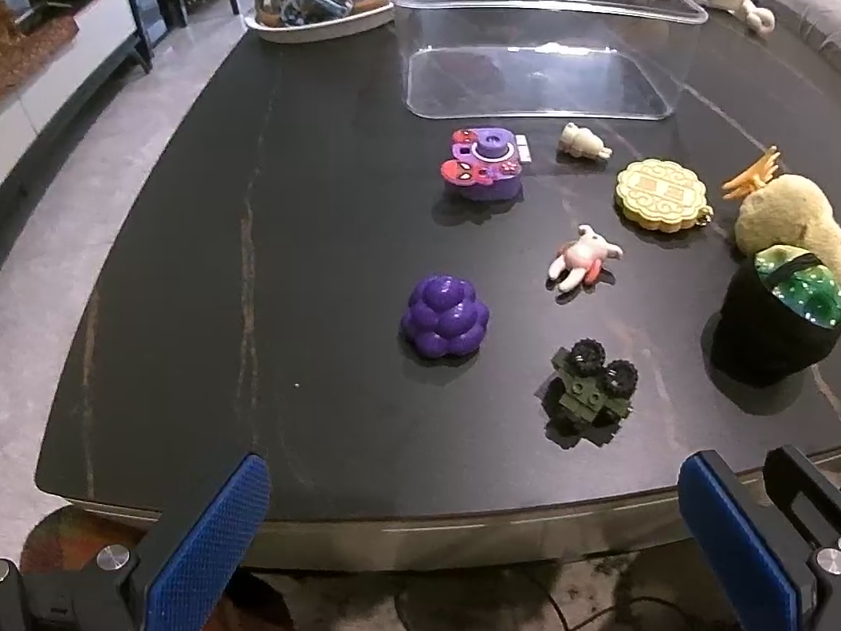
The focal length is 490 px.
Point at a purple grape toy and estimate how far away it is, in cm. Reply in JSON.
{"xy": [442, 321], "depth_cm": 21.2}
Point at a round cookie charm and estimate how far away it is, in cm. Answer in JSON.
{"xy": [660, 195], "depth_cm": 27.6}
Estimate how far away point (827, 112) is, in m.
0.407
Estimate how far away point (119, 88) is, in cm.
132.0
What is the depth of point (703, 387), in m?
0.217
